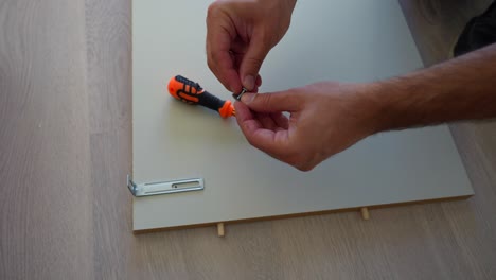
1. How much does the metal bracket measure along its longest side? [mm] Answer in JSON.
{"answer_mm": 98}
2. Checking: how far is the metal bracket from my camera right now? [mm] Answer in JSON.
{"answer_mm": 663}
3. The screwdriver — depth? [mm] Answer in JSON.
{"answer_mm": 686}
